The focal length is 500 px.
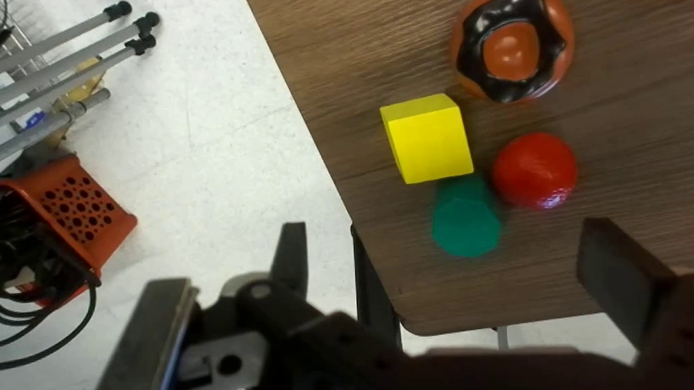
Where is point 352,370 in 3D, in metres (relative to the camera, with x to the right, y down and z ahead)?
(0.001, 0.029, 0.083)

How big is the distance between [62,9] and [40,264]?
58.2 centimetres

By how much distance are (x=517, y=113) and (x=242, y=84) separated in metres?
0.887

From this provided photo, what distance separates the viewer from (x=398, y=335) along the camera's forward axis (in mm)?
380

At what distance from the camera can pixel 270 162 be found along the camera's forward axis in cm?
116.0

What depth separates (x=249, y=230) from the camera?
1.270 m

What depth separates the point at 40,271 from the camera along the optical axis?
119.6 centimetres

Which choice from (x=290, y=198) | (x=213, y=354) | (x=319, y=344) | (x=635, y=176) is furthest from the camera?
(x=290, y=198)

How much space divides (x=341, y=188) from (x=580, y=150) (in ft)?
0.479

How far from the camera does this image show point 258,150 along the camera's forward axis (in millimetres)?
1152

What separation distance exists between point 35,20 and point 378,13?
1140 millimetres

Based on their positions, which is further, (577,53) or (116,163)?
(116,163)

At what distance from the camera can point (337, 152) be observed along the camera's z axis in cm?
31.6

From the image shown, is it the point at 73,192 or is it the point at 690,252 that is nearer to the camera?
the point at 690,252

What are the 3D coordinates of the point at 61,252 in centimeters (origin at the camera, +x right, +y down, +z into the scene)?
(-63.3, 12.8, 112.7)

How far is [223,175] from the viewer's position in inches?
47.52

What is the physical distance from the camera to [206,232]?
1.301 meters

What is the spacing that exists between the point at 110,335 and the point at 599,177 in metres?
1.646

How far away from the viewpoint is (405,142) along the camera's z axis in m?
0.273

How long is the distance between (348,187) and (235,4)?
0.803m

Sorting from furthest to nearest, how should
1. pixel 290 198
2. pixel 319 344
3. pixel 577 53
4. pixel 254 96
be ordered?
pixel 290 198 > pixel 254 96 > pixel 577 53 > pixel 319 344

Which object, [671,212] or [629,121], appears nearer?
[629,121]

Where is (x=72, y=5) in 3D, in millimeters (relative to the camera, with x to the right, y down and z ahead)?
(-591, -410, 1079)
